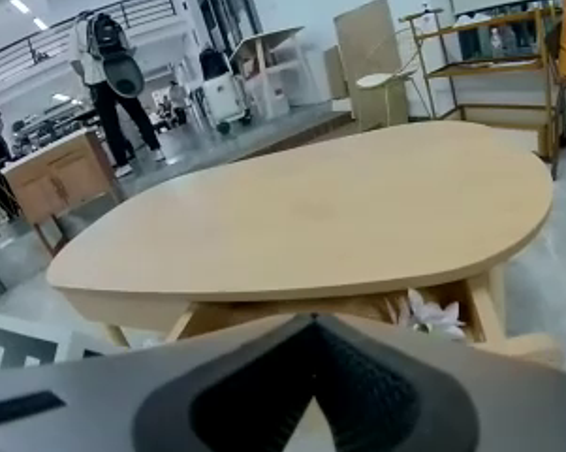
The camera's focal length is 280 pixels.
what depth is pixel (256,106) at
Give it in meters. That's 2.833 m.
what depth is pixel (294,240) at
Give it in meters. That's 0.366 m.
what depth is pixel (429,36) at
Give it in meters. That's 1.114 m.
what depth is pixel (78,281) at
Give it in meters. That's 0.462 m.
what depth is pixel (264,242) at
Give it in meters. That's 0.386 m.
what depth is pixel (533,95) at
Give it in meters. That's 1.079 m.
